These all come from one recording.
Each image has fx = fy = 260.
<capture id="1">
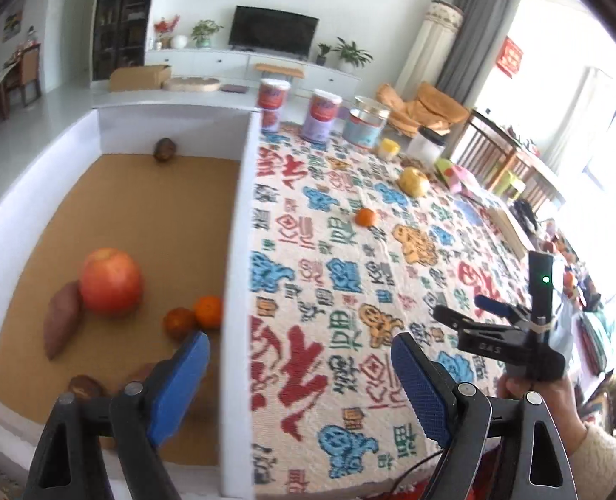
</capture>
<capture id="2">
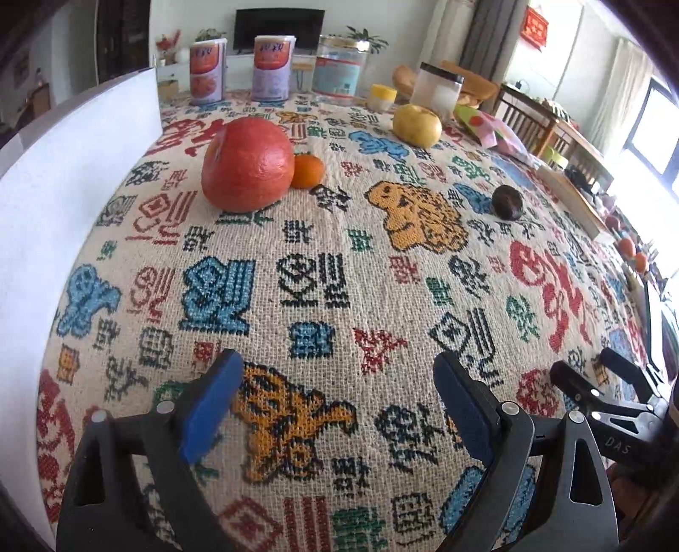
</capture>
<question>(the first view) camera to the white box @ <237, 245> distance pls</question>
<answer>about 0.186 meters</answer>
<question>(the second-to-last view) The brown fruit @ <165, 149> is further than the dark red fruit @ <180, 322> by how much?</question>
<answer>about 0.157 meters</answer>
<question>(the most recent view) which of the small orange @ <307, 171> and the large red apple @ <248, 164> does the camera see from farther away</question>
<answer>the small orange</answer>
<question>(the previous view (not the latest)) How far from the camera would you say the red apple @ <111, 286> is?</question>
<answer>about 0.174 meters</answer>
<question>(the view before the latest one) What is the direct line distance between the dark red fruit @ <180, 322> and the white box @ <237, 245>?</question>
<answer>about 0.089 meters</answer>
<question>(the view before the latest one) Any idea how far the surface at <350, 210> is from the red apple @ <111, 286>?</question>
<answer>about 0.356 meters</answer>
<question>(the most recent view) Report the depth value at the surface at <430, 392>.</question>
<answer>about 0.119 meters</answer>
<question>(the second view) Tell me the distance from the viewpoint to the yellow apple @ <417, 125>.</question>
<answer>about 0.274 meters</answer>
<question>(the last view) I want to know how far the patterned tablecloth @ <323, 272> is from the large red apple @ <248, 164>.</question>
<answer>about 0.077 meters</answer>
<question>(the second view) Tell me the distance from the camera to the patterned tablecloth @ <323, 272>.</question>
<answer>about 0.153 meters</answer>
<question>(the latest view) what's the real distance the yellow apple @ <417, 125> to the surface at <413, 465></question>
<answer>about 0.337 meters</answer>
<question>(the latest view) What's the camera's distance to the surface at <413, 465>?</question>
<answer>about 0.096 meters</answer>
